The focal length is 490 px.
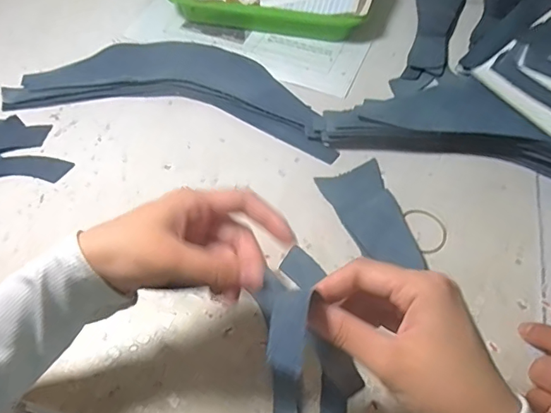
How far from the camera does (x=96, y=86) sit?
549 millimetres

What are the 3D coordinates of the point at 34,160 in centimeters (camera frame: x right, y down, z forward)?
(-25.1, -4.8, 49.4)

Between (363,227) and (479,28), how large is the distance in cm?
29.3

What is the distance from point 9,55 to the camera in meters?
0.58

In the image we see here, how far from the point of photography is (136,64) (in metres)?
0.56

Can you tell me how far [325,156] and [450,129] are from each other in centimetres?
12.0

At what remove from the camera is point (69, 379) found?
0.37 m

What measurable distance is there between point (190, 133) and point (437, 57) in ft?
0.99

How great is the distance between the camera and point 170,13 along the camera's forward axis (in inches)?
25.04

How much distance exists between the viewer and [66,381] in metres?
0.37

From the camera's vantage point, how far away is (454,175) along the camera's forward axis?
492 millimetres

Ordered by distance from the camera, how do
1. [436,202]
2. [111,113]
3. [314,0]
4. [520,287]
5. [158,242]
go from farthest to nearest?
[314,0] → [111,113] → [436,202] → [520,287] → [158,242]

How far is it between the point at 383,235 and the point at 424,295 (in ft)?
0.63

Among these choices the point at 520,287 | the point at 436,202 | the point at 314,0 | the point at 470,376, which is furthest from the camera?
the point at 314,0

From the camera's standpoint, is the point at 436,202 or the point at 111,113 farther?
the point at 111,113

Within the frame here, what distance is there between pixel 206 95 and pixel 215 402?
322 mm

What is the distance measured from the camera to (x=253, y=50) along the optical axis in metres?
0.59

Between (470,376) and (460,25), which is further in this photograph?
(460,25)

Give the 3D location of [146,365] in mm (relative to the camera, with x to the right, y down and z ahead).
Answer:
(-102, 126, 382)

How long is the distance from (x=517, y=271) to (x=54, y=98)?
507 millimetres

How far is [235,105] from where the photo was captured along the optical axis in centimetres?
53.1

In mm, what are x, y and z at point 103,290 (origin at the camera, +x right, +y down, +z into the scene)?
(-104, 51, 291)

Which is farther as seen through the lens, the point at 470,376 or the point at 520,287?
the point at 520,287
